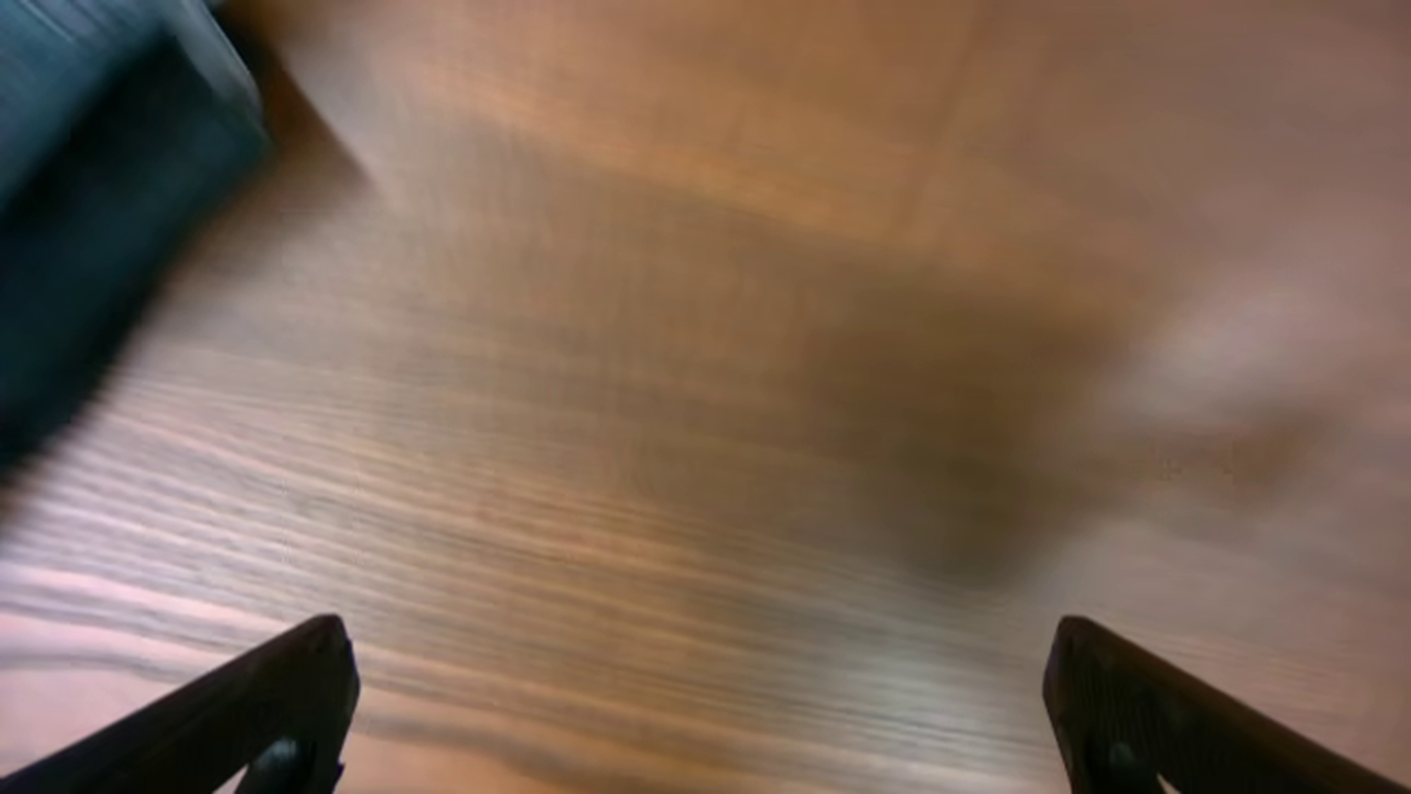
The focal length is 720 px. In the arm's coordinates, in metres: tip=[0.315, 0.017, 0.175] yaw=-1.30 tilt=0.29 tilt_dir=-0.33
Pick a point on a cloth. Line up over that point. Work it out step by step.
Cloth: at (135, 142)
Where the gripper would land: (623, 382)
Error right in the image ≈ -0.136 m
Error up in the image ≈ 0.079 m
Image right, in the arm's axes = (cos(yaw), sin(yaw)) = (cos(-1.30), sin(-1.30)) = (0.267, -0.964)
Image up, in the arm's axes = (-sin(yaw), cos(yaw)) = (0.964, 0.267)
Move = error right · image right + error up · image up = -0.136 · (0.267, -0.964) + 0.079 · (0.964, 0.267) = (0.040, 0.152) m
New position = tip + move = (0.315, 0.017) + (0.040, 0.152) = (0.355, 0.169) m
Length of the move = √(0.040² + 0.152²) = 0.157 m
Lined up to begin with (within 0.02 m)? 0.157 ≥ 0.02, so no
